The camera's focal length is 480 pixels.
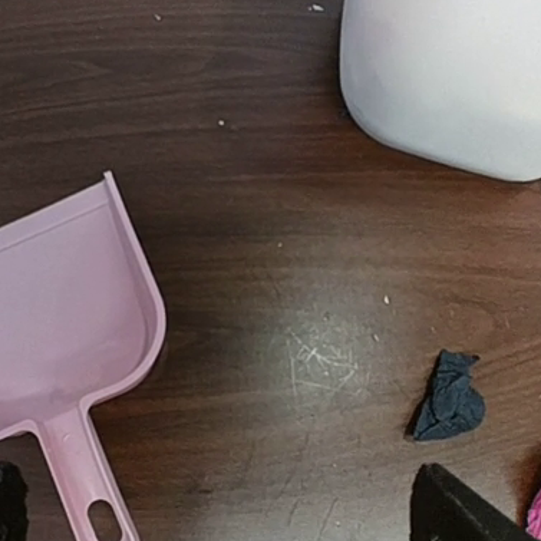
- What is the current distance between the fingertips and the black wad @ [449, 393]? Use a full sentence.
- The distance separating the black wad @ [449, 393] from the fingertips is 20.3 cm.
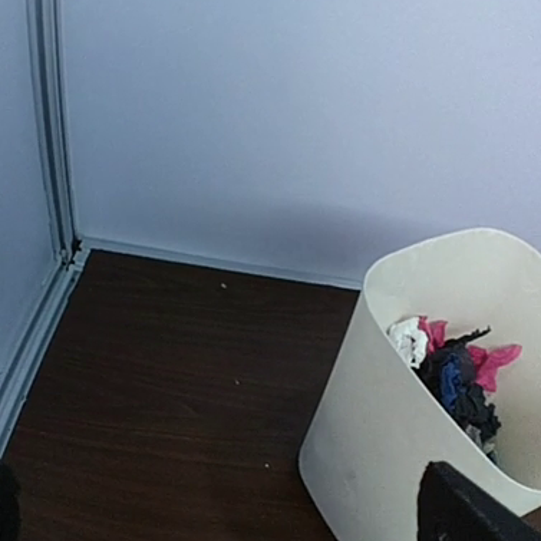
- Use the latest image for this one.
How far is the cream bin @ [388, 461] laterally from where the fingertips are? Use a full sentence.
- The TCP must translate sideways to align with the cream bin @ [388, 461], by 11.8 cm to the right.
